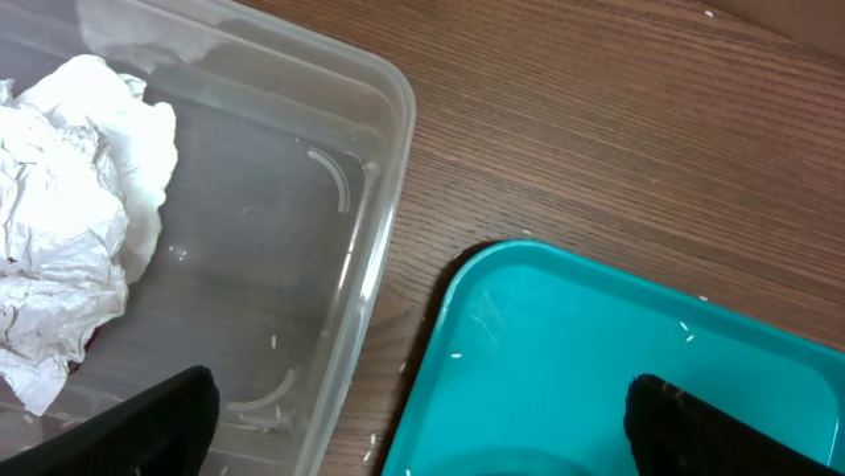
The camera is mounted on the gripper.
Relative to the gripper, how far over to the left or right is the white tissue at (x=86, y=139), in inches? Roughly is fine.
About 6 inches to the left.
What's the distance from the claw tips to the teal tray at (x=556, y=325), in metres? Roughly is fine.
Around 0.19 metres to the teal tray at (x=556, y=325).
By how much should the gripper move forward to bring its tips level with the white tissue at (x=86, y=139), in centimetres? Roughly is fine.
Still 11 centimetres.
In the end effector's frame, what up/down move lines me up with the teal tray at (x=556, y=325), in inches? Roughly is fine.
Move 4 inches down.
